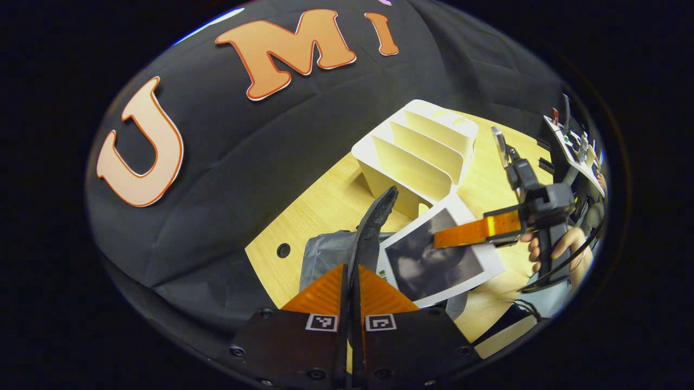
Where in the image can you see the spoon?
Not in this picture.
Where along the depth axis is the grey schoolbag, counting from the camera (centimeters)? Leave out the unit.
43.1
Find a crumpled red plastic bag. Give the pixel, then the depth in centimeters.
Can't see any crumpled red plastic bag.
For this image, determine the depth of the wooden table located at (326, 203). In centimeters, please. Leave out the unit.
57.9
